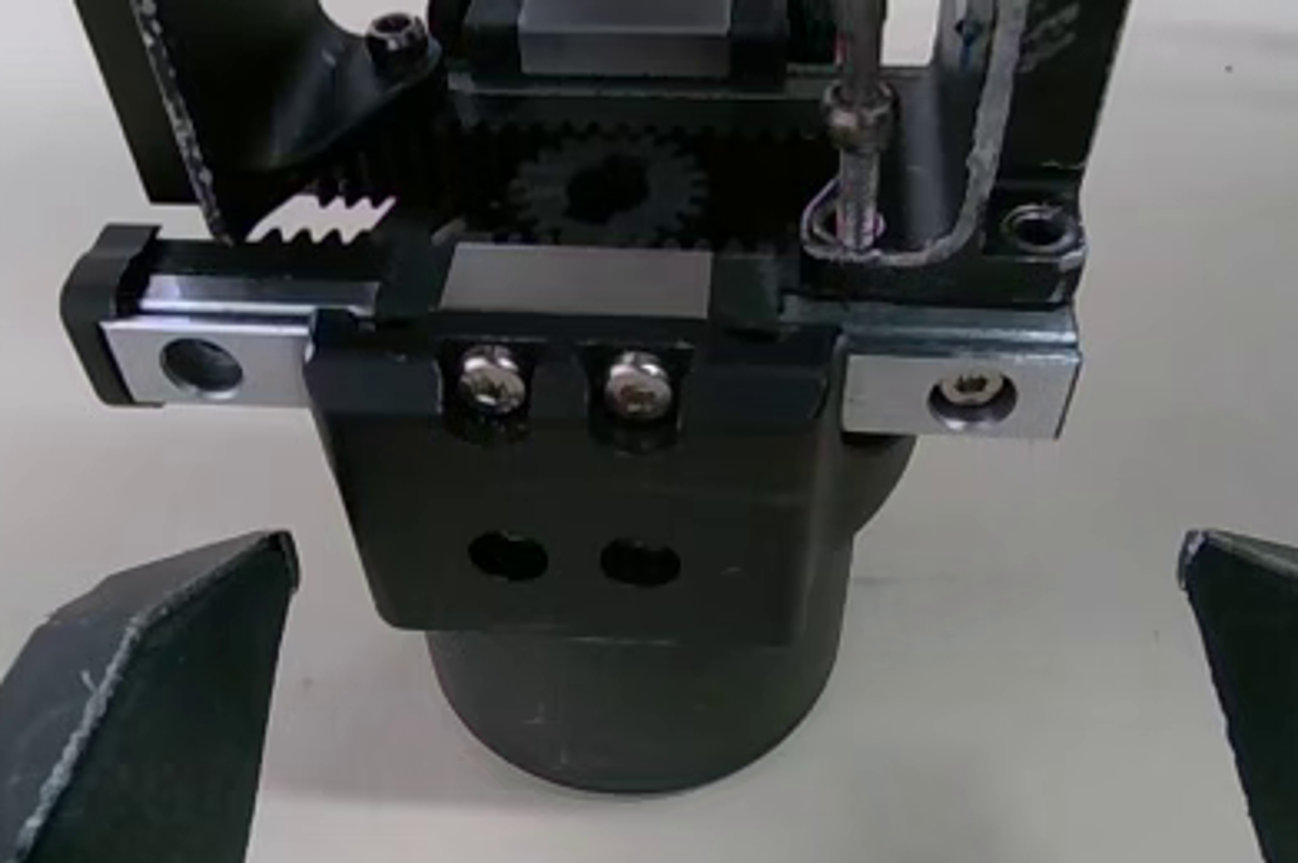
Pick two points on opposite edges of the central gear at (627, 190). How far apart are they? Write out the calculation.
True span ≈ 1.5 cm
Edge pixels: (509, 190), (705, 190)
Span in pixels = 705 - 509 = 196 px
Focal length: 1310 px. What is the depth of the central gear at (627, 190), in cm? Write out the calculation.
Distance = focal length * true span / span in pixels = 1310 * 1.5 / 196 = 10.0 cm
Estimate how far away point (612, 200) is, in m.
0.10
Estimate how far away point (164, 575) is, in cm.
9.1
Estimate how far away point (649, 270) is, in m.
0.09
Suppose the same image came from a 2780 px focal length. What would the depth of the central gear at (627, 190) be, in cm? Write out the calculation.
Distance = focal length * true span / span in pixels = 2780 * 1.5 / 196 = 21.3 cm
